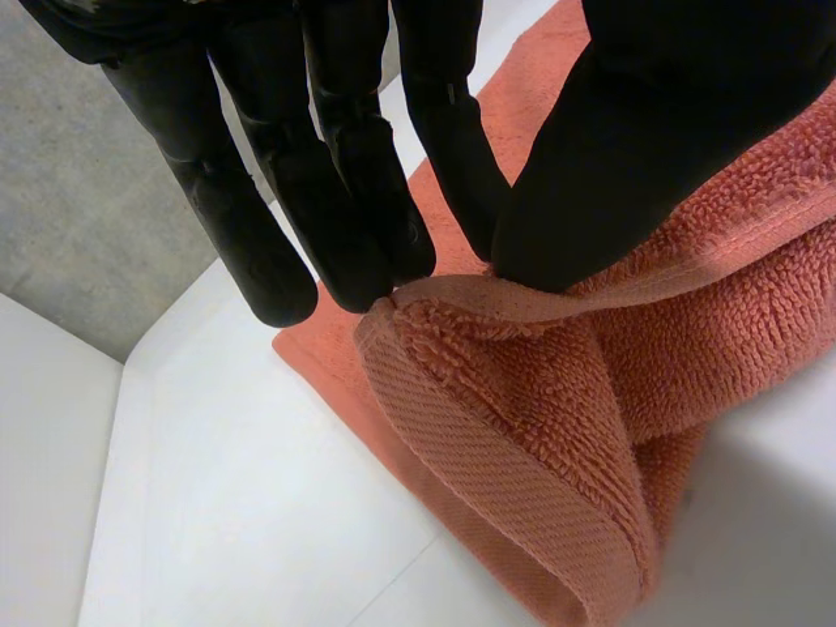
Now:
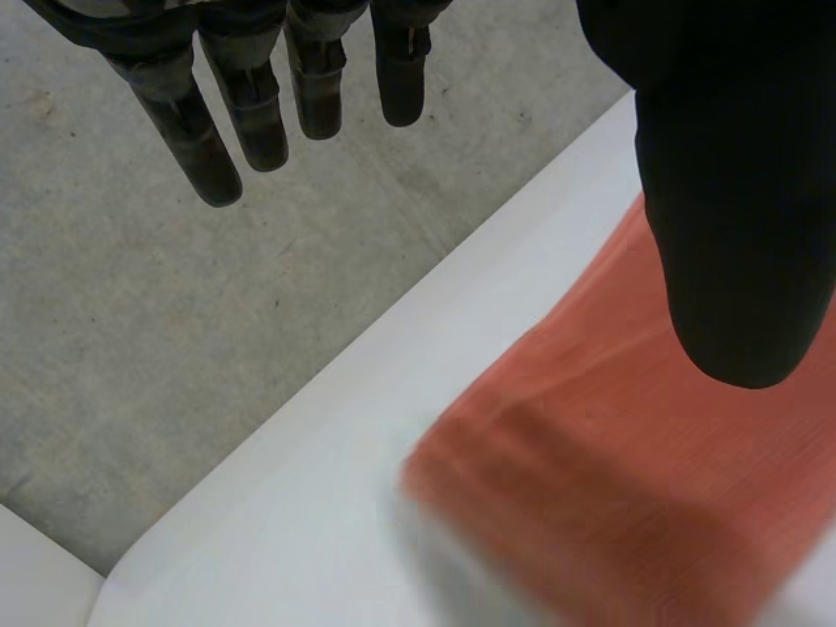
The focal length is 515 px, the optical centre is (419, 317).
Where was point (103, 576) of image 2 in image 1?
[122, 363]
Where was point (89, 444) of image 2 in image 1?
[82, 242]
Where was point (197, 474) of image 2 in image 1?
[195, 271]
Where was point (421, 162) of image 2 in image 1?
out of view
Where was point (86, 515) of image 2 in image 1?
[94, 309]
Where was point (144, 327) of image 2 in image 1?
[117, 117]
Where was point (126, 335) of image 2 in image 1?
[99, 125]
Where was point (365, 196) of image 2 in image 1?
out of view
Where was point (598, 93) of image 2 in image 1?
out of view
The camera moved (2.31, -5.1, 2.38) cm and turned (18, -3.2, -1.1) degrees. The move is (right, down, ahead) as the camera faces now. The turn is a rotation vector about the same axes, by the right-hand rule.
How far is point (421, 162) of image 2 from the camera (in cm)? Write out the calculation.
Match in image 1: out of view, so can't triangulate
Estimated depth ≈ 67.0 cm
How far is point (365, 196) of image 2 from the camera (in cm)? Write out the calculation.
Match in image 1: out of view, so can't triangulate
Estimated depth ≈ 65.1 cm
